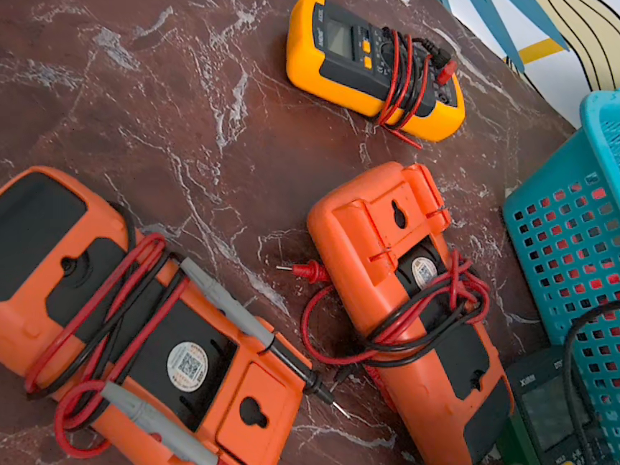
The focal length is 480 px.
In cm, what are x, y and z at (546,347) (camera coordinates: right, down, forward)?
(18.5, 8.6, 41.5)

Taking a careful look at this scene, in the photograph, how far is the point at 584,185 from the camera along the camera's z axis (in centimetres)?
36.0

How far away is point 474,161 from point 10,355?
39.0cm

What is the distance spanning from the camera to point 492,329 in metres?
0.389

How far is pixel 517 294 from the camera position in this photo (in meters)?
0.418

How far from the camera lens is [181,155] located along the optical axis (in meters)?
0.291

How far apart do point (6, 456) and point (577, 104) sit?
61.8cm

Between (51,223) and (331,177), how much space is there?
0.667 feet

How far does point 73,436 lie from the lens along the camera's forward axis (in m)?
0.210

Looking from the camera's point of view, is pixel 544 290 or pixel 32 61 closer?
pixel 32 61

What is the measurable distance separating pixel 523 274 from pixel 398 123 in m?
0.168

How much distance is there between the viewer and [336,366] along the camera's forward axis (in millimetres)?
302

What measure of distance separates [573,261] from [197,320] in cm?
29.1

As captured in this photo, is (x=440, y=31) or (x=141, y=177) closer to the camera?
(x=141, y=177)

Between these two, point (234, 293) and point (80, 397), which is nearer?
point (80, 397)

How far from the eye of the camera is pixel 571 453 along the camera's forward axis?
349 mm

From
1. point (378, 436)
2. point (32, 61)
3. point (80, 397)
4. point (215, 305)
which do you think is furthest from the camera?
point (378, 436)

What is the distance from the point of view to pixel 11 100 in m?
0.244

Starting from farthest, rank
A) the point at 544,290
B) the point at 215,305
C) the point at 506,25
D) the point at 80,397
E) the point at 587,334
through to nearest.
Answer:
the point at 506,25
the point at 544,290
the point at 587,334
the point at 215,305
the point at 80,397

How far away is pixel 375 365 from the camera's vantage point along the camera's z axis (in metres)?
0.277

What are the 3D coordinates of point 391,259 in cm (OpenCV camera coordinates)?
(4.2, 1.4, 26.9)

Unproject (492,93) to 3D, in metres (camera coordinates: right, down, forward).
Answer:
(0.174, -0.128, 0.501)

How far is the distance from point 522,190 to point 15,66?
373 mm
